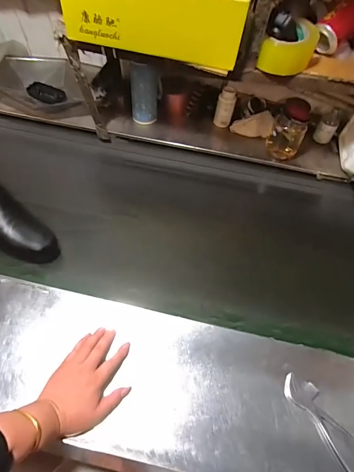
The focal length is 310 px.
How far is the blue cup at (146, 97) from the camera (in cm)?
85.0
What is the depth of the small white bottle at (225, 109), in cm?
89.6
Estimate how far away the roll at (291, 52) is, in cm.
60.3
